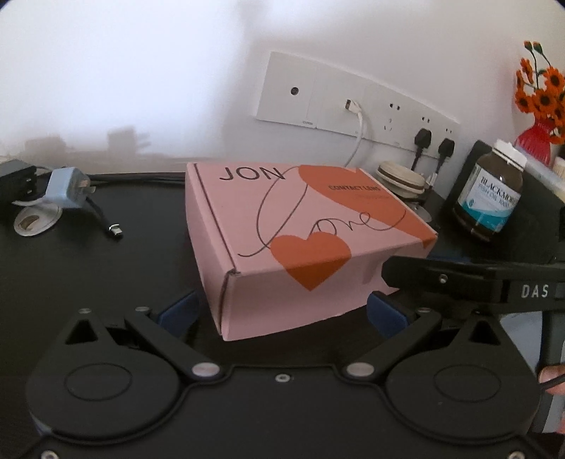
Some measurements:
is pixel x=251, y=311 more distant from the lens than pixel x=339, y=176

no

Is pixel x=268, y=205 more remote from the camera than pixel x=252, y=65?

no

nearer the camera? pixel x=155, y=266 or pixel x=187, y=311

pixel x=187, y=311

